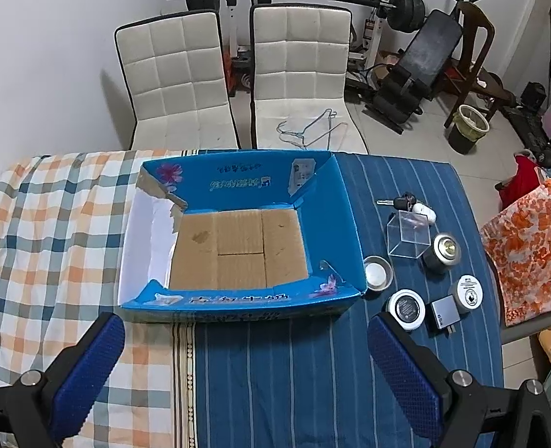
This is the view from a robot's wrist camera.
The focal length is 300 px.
Give me the range from the camera to point (381, 260). A rough figure will do. Reply in plain English.
Around 50cm.
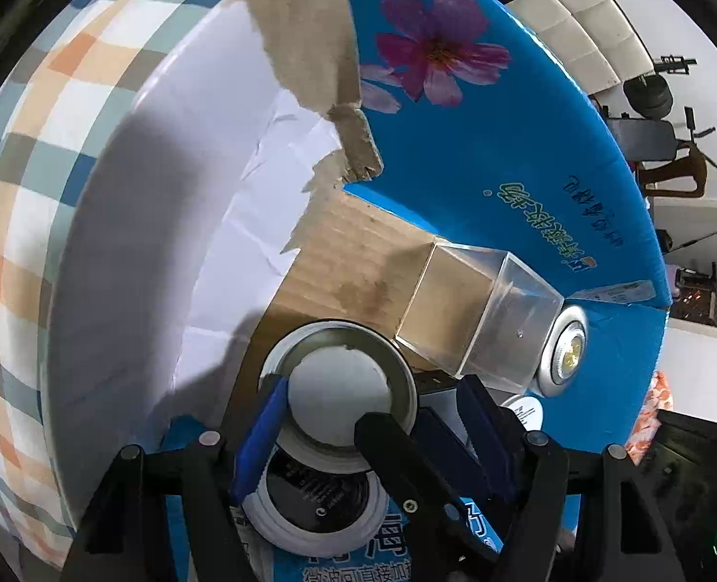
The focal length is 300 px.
Give me the range from the camera to point (348, 161). A rough figure will do. Reply in plain English.
Around 13cm.
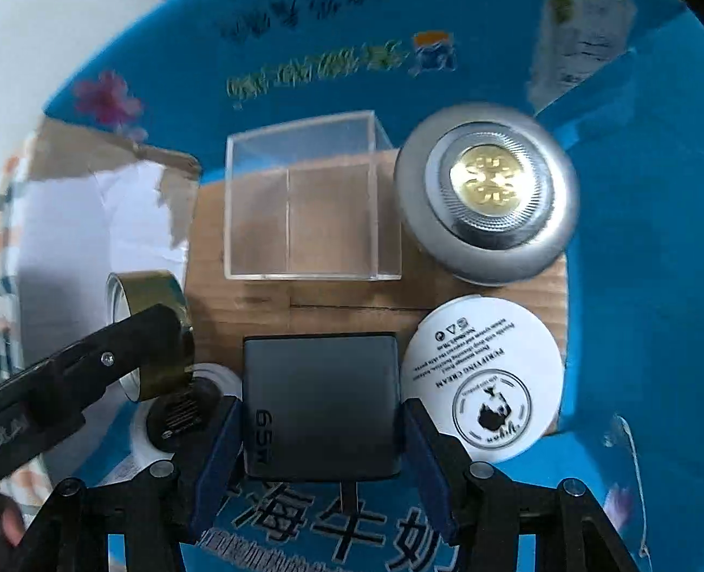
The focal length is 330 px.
Give me the range from the camera to point (313, 437). A rough figure will do. Reply in plain English.
Around 10cm.
